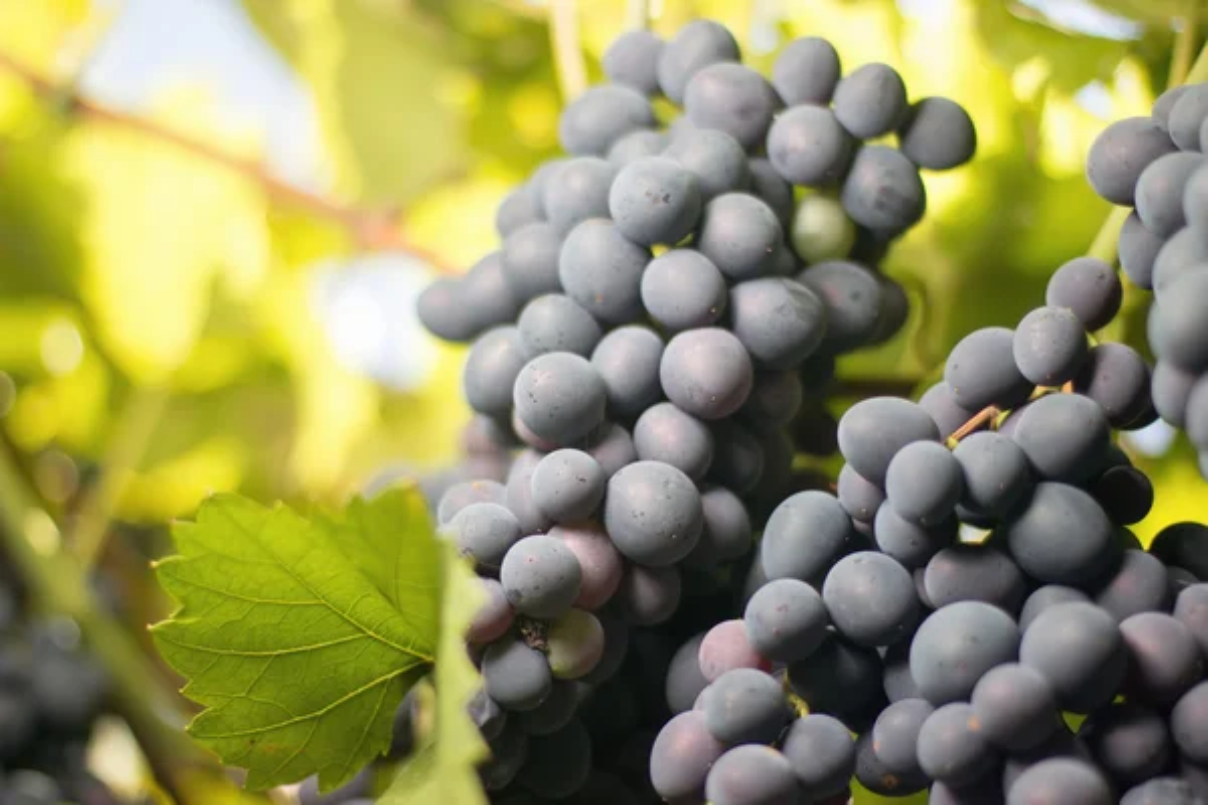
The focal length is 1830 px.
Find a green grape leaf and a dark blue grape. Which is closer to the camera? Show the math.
Green grape leaf: pixel (298, 632), depth ≈ 28.4 cm
Dark blue grape: pixel (961, 649), depth ≈ 24.5 cm
Depths: 24.5 < 28.4
Answer: dark blue grape
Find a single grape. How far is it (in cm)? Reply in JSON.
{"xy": [1062, 536], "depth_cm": 24.9}
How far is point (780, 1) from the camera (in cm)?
42.3
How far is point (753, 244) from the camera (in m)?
0.287
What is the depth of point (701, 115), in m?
0.306
